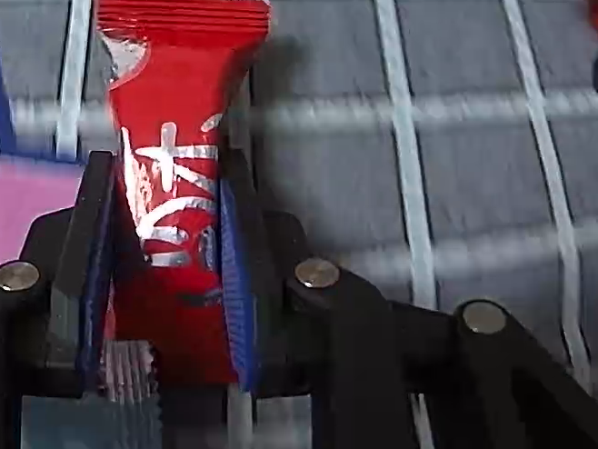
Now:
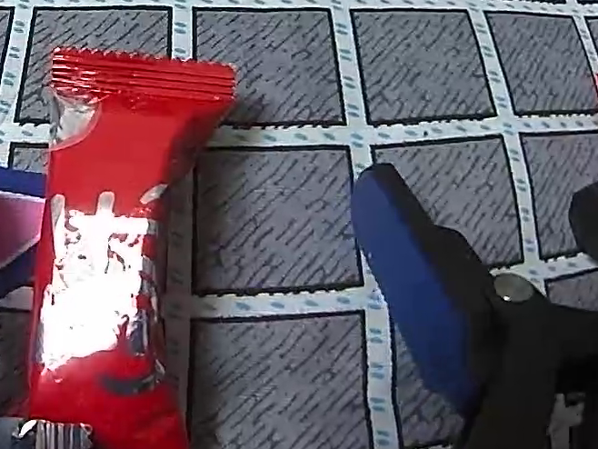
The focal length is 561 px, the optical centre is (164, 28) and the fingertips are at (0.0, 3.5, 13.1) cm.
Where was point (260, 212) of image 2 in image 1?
[313, 173]
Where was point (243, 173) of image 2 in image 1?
[296, 139]
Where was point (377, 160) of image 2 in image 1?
[418, 134]
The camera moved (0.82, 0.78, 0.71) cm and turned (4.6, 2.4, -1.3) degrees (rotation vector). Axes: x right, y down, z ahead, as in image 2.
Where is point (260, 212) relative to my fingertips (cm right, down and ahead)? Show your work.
Match in image 1: (313, 173)
Lens distortion: too large to triangulate
Depth by eye ≈ 11.6 cm
Right of the camera ≈ 2.1 cm
Down from the camera ≈ 4.0 cm
Offset = (right, down, depth) - fingertips = (2.1, 4.0, 11.6) - (0.0, 3.5, 13.1) = (2.1, 0.5, -1.5) cm
Between the fingers? maybe
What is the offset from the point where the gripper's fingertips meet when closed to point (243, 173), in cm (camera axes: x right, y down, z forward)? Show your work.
Match in image 1: (296, 139)
Lens distortion: too large to triangulate
Depth by eye ≈ 12.1 cm
Right of the camera = (x - centre x) * depth / focal length = (243 - 164) * 12.1 / 561 = 1.7 cm
Down from the camera = (y - centre y) * depth / focal length = (173 - 28) * 12.1 / 561 = 3.1 cm
Offset = (right, down, depth) - fingertips = (1.7, 3.1, 12.1) - (0.0, 3.5, 13.1) = (1.7, -0.4, -1.0) cm
Between the fingers? yes
